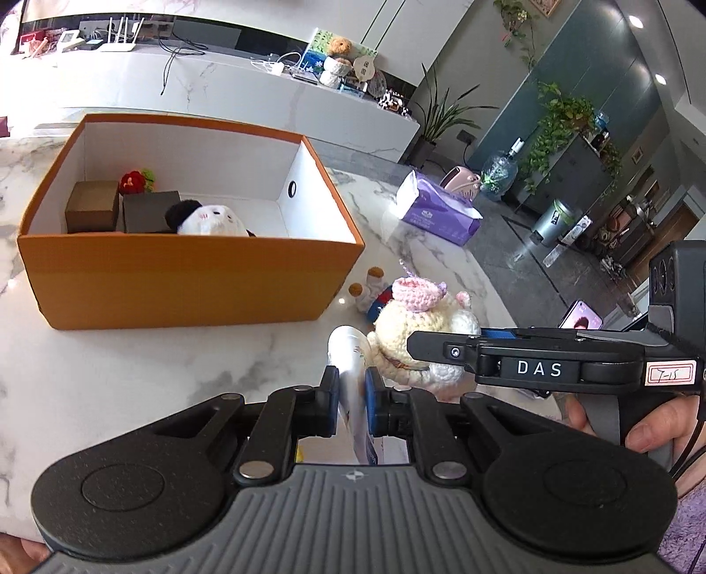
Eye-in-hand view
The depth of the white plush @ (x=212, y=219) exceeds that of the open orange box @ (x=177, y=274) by 60 mm.
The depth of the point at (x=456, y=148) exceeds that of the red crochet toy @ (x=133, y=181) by 2022 mm.
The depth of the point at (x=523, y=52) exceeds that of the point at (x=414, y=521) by 1626 mm.
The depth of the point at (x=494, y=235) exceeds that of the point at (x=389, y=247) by 1516 mm.
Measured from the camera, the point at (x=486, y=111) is 2083 mm away.
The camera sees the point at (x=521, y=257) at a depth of 2072 mm.
